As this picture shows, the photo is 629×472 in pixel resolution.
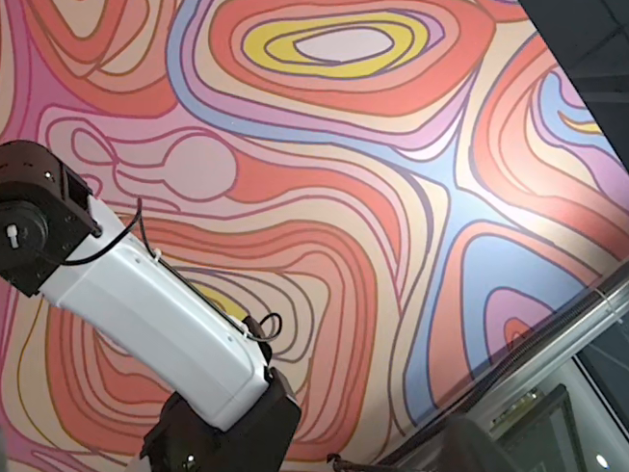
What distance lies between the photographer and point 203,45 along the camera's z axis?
775 millimetres

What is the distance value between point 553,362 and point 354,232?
290mm

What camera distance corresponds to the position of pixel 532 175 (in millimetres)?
889

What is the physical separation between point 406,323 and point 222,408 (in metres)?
0.445

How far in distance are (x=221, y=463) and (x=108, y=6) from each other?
0.518 meters

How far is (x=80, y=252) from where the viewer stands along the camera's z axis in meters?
0.396

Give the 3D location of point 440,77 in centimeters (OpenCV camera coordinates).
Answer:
(15.5, -19.3, 83.6)

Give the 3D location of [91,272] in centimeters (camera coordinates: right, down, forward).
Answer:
(-14.4, 2.1, 40.5)

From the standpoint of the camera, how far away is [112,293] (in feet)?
1.375

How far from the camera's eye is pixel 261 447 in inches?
19.89

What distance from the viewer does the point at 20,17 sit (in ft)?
2.390

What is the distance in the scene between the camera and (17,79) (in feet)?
2.435

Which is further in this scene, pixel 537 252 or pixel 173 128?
pixel 537 252

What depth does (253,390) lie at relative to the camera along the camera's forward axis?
49.7cm

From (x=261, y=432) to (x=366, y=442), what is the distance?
0.450 meters

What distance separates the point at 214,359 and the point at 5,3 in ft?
1.727

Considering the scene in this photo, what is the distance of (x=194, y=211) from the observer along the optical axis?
2.670 feet

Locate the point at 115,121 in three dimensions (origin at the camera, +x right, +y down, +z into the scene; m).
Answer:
(-0.252, -0.133, 0.773)

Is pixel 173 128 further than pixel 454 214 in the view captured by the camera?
No

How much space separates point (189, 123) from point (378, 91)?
0.795ft
